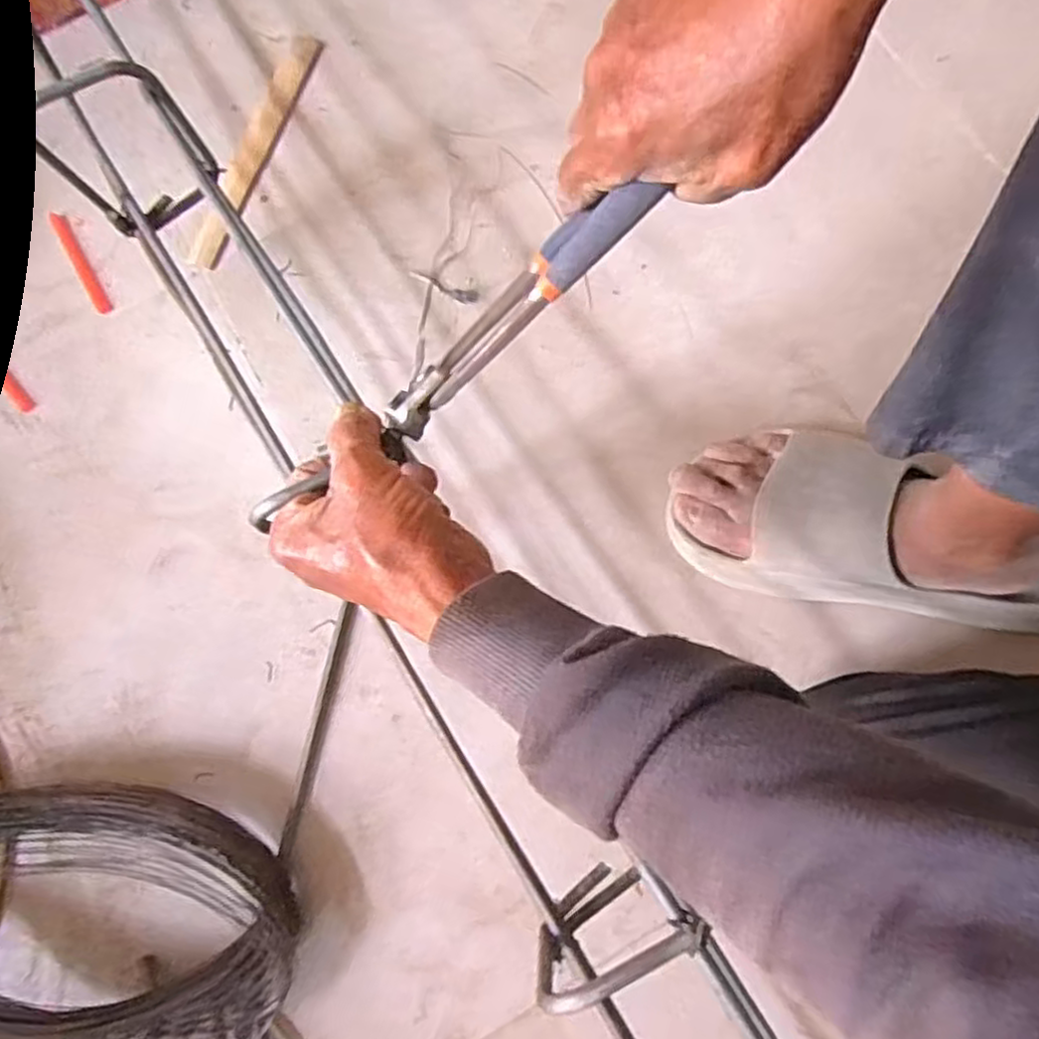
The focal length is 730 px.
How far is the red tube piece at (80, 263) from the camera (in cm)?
61.5
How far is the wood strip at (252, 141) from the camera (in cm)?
63.7
